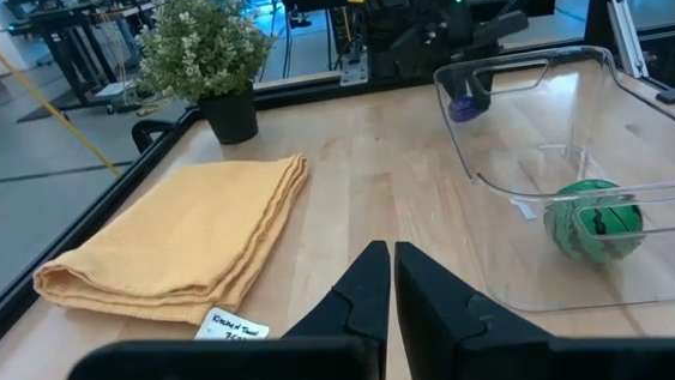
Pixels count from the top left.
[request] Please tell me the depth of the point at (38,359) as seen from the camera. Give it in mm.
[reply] 316 mm
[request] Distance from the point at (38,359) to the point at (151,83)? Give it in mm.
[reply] 341 mm
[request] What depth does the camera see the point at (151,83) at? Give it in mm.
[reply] 519 mm
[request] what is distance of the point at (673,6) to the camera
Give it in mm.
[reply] 2944 mm
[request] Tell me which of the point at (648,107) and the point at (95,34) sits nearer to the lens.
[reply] the point at (648,107)
